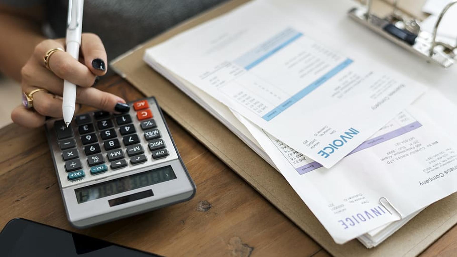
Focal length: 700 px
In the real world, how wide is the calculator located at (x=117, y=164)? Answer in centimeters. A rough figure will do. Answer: 11 cm
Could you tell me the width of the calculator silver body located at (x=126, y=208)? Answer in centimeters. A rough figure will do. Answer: 10 cm
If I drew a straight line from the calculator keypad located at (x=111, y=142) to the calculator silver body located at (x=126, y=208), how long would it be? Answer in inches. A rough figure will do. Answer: 3 in
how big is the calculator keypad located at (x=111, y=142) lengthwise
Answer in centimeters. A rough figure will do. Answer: 10 cm
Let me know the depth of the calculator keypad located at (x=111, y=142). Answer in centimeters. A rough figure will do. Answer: 60 cm
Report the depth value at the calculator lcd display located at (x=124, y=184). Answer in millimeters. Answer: 567 mm
